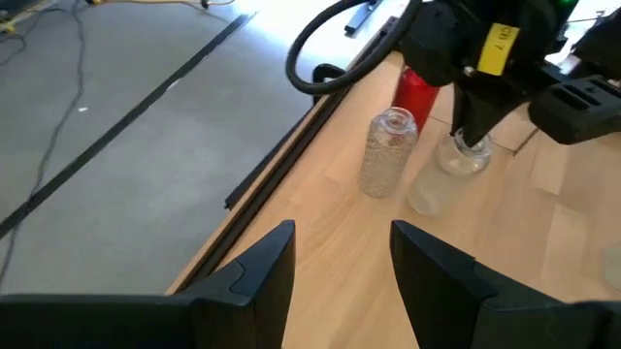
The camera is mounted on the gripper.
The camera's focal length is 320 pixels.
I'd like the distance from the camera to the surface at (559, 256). Approx. 0.434 m.
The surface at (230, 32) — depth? Approx. 2.074 m.
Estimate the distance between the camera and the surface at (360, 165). Approx. 0.501 m.
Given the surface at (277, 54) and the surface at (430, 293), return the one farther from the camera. The surface at (277, 54).
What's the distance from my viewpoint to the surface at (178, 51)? Approx. 1.982 m.
